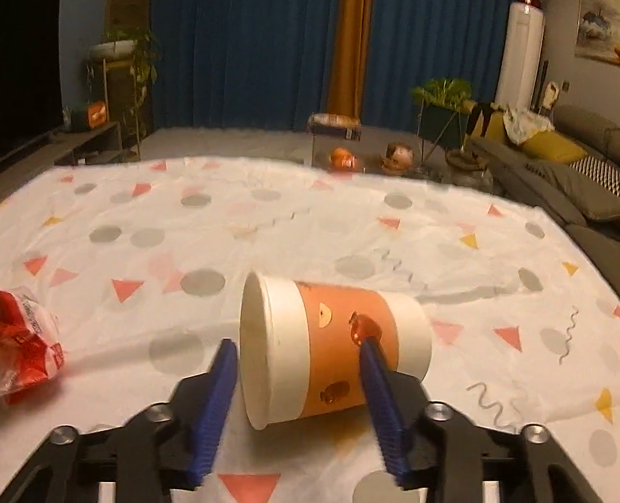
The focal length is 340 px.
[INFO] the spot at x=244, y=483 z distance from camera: 119 mm.
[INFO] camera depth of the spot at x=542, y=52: 2227 mm.
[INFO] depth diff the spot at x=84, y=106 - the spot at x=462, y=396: 1284 mm.
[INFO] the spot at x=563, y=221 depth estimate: 1199 mm.
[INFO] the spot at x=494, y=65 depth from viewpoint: 2545 mm.
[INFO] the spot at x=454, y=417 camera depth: 72 mm.
